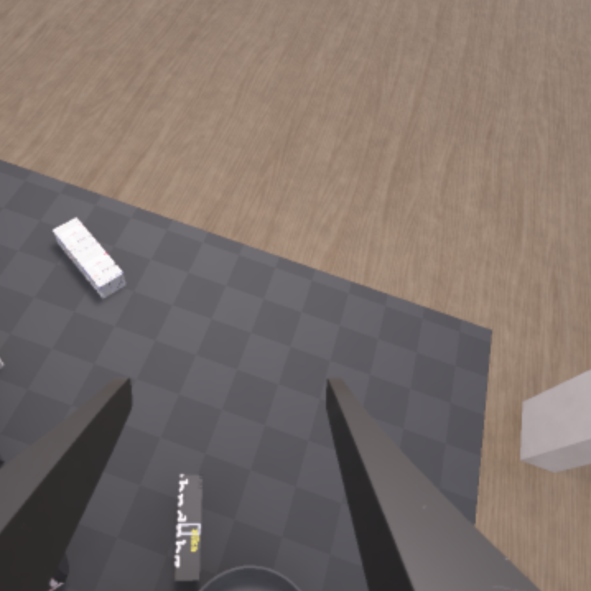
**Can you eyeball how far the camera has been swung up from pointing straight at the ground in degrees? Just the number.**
32

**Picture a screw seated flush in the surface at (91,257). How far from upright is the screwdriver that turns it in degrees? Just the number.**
1

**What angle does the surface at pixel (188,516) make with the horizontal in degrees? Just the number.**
0

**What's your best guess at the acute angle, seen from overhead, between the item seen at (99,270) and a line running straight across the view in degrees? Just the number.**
47

